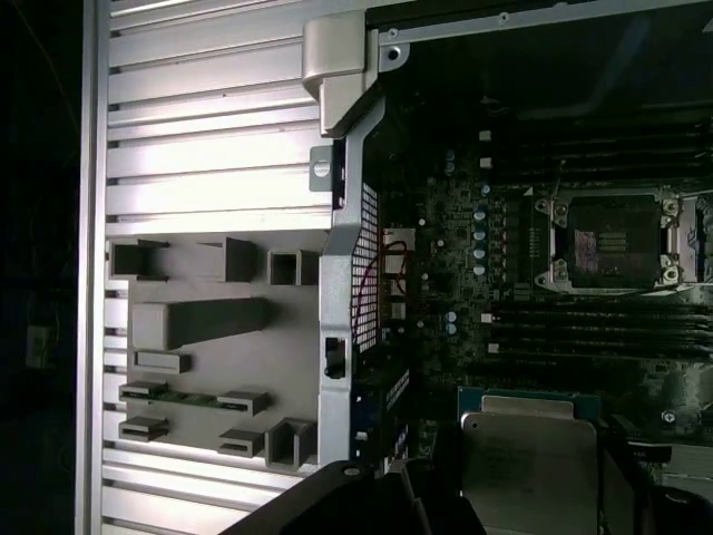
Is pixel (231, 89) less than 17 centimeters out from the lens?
No
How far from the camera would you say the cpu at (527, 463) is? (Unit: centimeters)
14.3
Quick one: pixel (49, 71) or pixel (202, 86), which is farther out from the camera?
pixel (49, 71)
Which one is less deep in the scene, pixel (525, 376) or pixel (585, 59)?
pixel (585, 59)
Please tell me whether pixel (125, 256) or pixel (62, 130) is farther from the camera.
pixel (62, 130)
